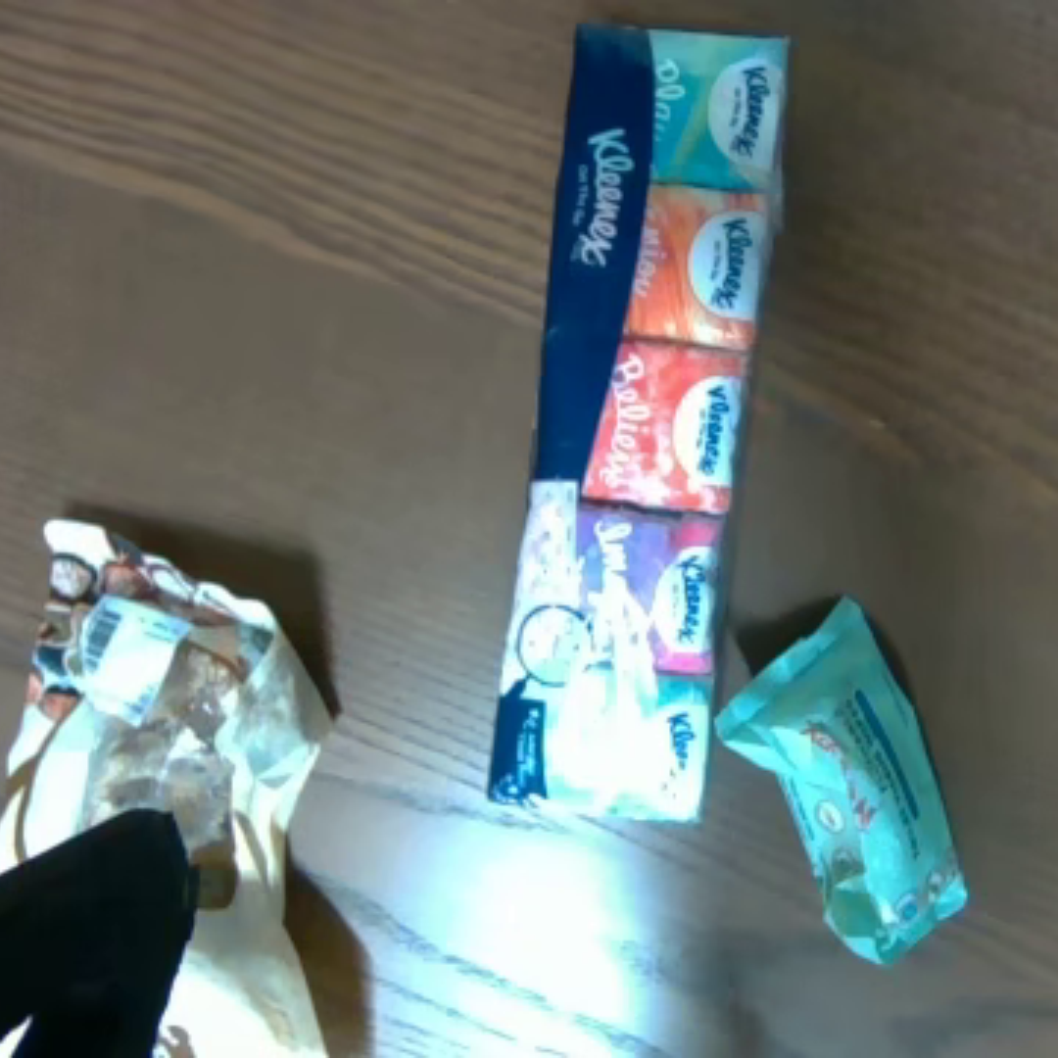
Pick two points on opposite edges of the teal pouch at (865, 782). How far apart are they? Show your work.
Actual size ≈ 5.5 cm
Edge pixels: (796, 823), (923, 748)
Size in pixels = √((923 - 796)² + (823 - 748)²) = 147 px
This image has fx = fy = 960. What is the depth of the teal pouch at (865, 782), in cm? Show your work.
Depth = focal length × actual size / size in pixels = 960 × 5.5 / 147 = 35.9 cm
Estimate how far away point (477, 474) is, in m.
0.378
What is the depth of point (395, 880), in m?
0.381
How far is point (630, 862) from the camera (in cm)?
38.2
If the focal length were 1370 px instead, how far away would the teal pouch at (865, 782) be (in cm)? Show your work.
Depth = focal length × actual size / size in pixels = 1370 × 5.5 / 147 = 51.3 cm
